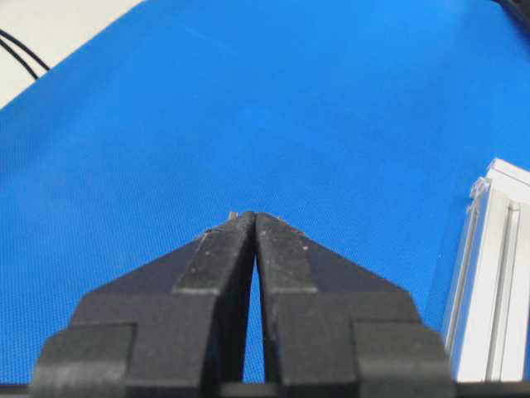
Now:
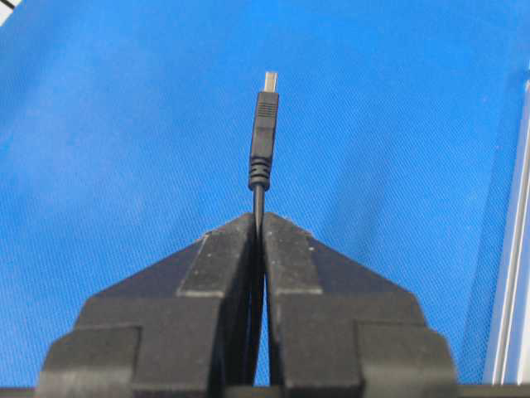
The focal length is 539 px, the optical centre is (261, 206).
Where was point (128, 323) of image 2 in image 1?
on the gripper
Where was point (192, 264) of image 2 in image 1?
on the gripper
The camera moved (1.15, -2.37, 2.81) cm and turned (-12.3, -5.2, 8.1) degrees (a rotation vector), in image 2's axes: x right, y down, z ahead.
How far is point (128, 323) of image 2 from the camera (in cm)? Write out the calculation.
In image 1: it moves with the camera, so can't triangulate
Estimated depth ≈ 7.4 cm
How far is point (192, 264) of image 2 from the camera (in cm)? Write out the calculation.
In image 1: it moves with the camera, so can't triangulate
Estimated depth ≈ 10.1 cm
